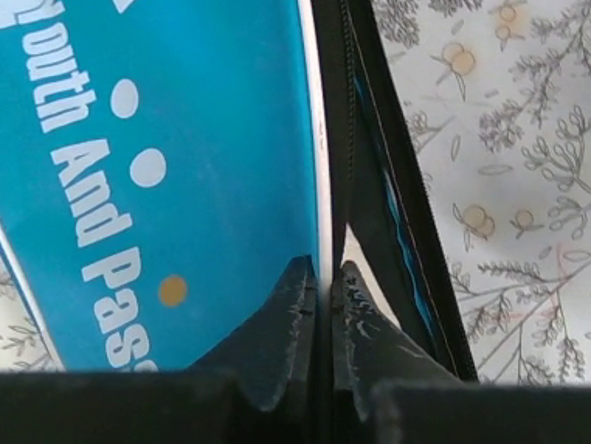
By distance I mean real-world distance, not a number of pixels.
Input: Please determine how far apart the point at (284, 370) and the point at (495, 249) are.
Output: It comes to 17.8 cm.
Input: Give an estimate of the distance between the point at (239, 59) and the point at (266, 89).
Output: Close to 1.3 cm.
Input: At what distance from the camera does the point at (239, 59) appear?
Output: The depth is 15.9 cm.
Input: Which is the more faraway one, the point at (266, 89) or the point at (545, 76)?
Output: The point at (545, 76) sits farther back.
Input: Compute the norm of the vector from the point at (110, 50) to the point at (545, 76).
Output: My estimate is 17.3 cm.
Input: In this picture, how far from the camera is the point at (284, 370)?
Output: About 8.1 cm.
